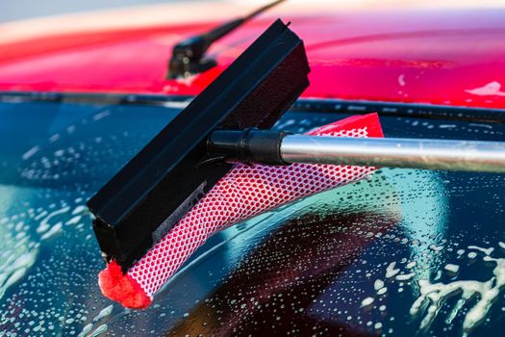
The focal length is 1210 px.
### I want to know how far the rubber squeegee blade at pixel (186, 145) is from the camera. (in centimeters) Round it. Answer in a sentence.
The distance from the camera to the rubber squeegee blade at pixel (186, 145) is 75 centimeters.

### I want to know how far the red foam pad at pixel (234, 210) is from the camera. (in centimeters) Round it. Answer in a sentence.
The distance from the camera to the red foam pad at pixel (234, 210) is 79 centimeters.

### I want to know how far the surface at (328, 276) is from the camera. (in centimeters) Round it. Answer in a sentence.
The distance from the camera to the surface at (328, 276) is 74 centimeters.

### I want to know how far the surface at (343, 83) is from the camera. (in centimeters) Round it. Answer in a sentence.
The distance from the camera to the surface at (343, 83) is 95 centimeters.

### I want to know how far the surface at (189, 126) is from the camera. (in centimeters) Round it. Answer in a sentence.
The distance from the camera to the surface at (189, 126) is 76 centimeters.

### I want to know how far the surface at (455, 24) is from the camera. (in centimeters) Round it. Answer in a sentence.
The distance from the camera to the surface at (455, 24) is 100 centimeters.

